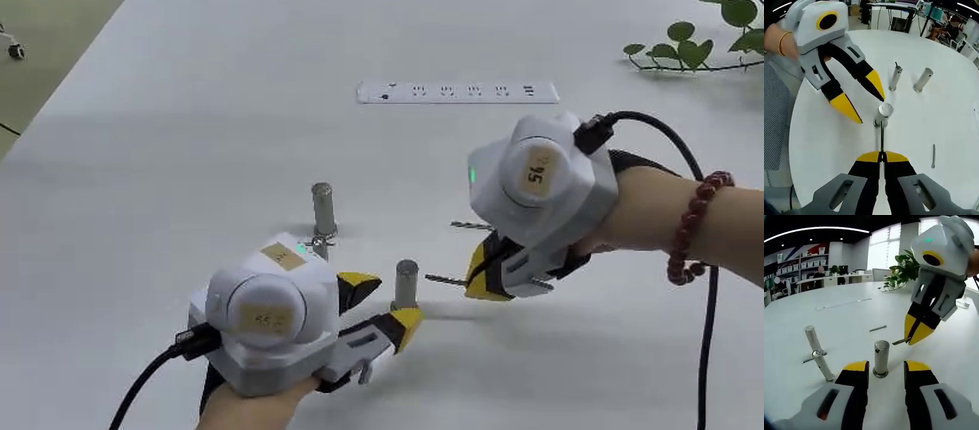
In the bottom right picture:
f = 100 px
object width the metal pin located at 881,354: 18 mm
the metal pin located at 881,354 depth estimate: 124 mm
